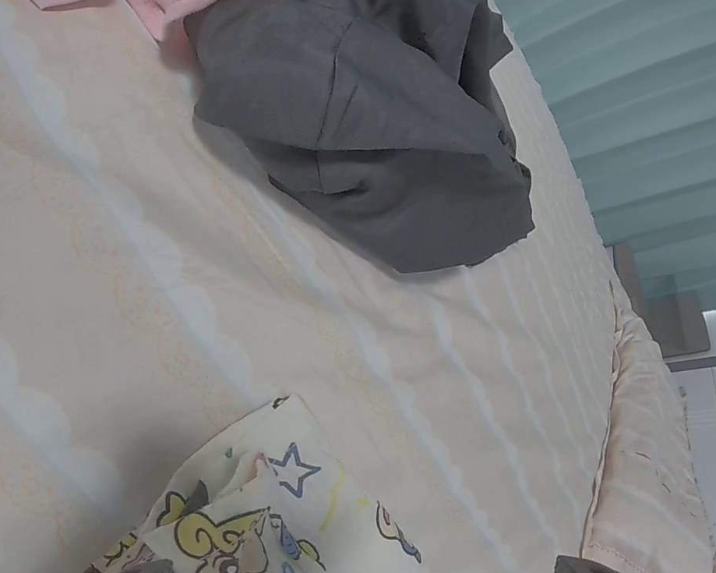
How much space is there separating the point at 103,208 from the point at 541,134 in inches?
34.24

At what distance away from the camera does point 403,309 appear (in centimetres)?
27.8

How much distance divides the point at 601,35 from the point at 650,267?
862 millimetres

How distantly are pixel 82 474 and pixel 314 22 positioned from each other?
0.215m

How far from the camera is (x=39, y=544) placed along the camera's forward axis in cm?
9.8

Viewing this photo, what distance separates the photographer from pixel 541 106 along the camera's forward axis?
91.8 centimetres

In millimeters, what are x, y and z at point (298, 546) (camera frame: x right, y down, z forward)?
(-26, 109, 147)

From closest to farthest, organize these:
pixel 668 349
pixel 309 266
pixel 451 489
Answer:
pixel 309 266 → pixel 451 489 → pixel 668 349

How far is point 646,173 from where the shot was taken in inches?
46.99

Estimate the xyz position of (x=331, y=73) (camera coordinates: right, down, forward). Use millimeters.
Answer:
(-12, -96, 175)

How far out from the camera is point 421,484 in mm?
244

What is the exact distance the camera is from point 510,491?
0.328 m

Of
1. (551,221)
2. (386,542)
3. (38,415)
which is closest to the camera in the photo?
(38,415)

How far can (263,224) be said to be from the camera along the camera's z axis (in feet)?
0.701

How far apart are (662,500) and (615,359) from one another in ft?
1.093

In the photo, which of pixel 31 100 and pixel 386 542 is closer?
pixel 31 100

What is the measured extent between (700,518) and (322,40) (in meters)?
1.032

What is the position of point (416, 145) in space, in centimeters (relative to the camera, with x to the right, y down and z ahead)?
(2.8, -6.9, 19.5)

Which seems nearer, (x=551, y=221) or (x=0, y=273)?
(x=0, y=273)

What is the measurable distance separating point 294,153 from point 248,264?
0.189 feet

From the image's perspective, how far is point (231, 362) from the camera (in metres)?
0.177

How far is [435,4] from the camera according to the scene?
24.4 centimetres

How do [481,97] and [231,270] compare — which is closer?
[231,270]
